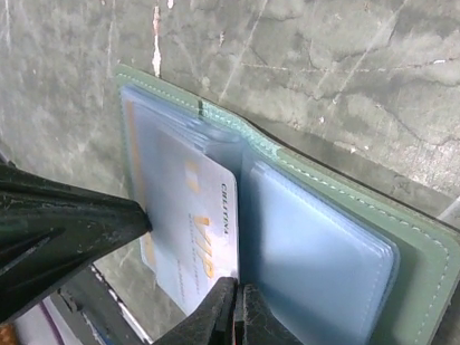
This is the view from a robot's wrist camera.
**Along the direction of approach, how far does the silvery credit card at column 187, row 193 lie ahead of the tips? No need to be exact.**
Approximately 3cm.

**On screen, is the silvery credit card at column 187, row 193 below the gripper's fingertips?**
No.

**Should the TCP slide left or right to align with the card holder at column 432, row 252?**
Right.

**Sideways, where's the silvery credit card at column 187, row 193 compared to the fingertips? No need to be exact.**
2cm left.

